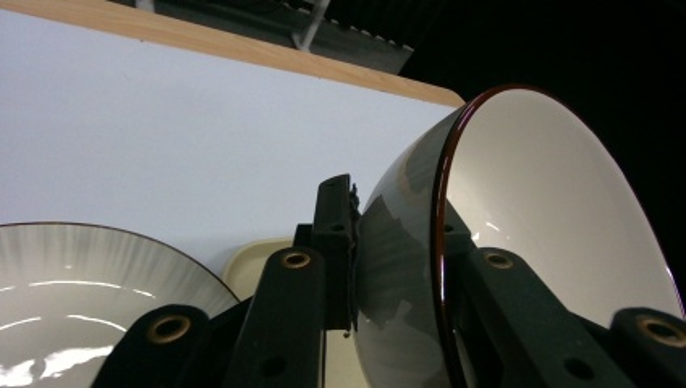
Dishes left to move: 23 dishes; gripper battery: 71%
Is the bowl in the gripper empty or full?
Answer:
The part of its inside that can be seen looks empty.
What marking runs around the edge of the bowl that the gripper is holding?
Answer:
It has a dark reddish-brown band around its rim.
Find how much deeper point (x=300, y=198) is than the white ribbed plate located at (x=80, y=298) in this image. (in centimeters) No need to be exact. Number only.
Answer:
13
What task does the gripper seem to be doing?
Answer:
Moving a bowl
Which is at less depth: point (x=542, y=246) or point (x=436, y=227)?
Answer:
point (x=436, y=227)
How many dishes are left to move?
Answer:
23 dishes
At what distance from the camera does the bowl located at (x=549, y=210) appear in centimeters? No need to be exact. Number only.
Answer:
17
